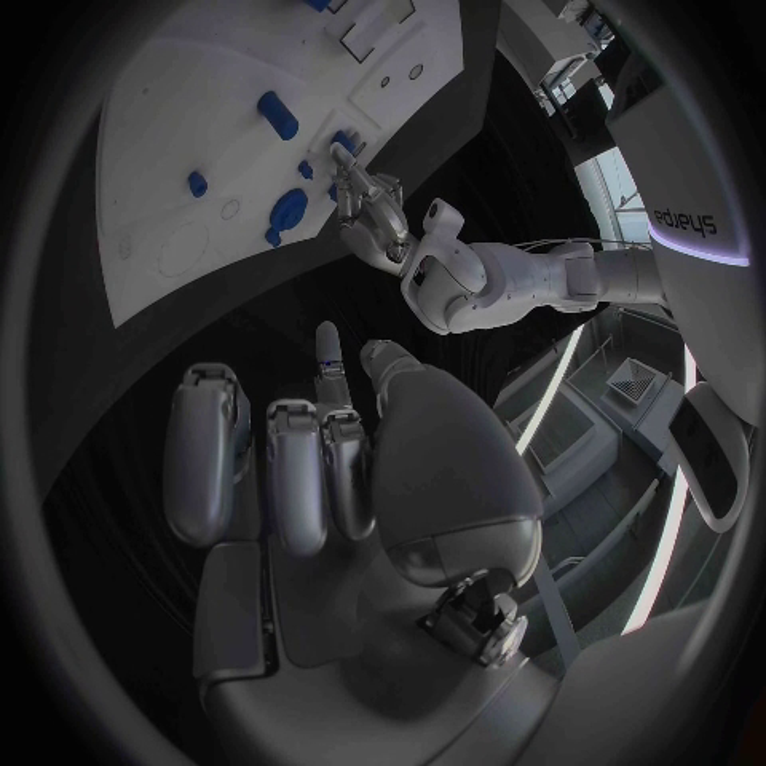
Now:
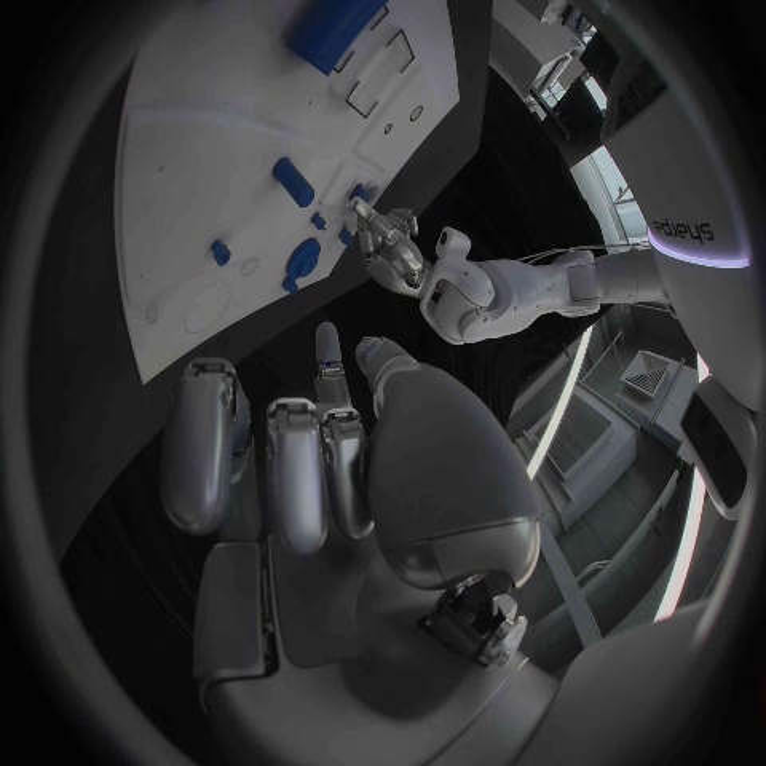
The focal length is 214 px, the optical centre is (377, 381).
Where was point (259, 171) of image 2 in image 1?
[243, 102]
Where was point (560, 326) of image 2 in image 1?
[552, 321]
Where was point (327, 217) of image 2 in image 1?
[316, 168]
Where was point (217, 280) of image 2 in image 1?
[195, 218]
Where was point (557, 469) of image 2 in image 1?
[538, 463]
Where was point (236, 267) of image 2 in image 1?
[216, 207]
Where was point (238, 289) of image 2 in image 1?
[217, 233]
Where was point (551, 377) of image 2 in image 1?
[538, 372]
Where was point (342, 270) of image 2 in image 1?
[328, 233]
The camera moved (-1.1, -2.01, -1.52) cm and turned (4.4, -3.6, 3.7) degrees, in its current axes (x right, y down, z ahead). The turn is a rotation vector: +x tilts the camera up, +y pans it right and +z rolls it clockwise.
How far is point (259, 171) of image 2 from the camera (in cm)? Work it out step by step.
Same point in image 1: (243, 102)
Lens distortion: too large to triangulate
Estimated depth: about 11.5 cm
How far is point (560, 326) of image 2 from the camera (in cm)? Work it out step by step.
Same point in image 1: (552, 321)
Lens distortion: too large to triangulate
Estimated depth: about 110.0 cm
